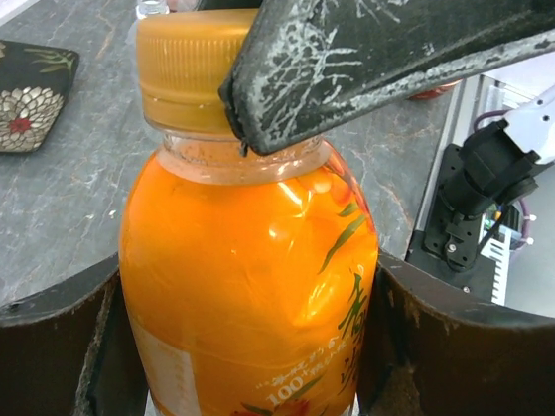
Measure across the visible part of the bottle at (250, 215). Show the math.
Physical size ~ 5.6 cm
Edge pixels: (122, 215), (370, 215)
Size in the image = 370 - 122 = 248 px
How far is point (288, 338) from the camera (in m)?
0.073
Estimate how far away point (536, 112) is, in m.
0.401
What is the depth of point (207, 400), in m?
0.085
